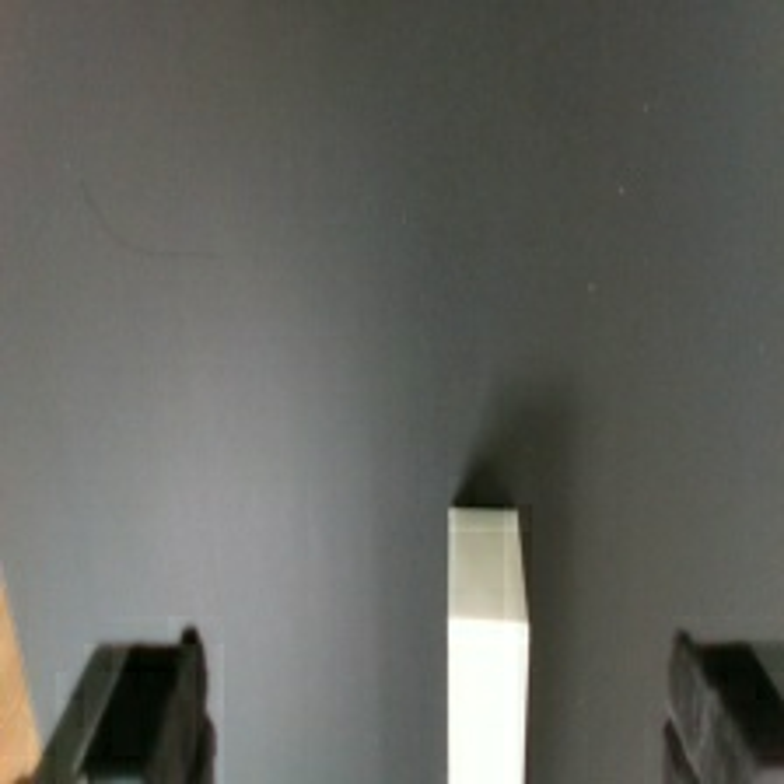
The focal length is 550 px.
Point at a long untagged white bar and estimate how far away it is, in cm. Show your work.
Location: (488, 607)
Edges: (449, 645), (526, 645)
Size in the image = 526 - 449 = 77 px
True size ≈ 2.0 cm
Depth = focal length * true size / size in the image = 550 * 2.0 / 77 = 14.3 cm
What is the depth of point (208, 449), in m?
0.17
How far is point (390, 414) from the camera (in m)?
0.16
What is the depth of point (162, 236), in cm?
15.8
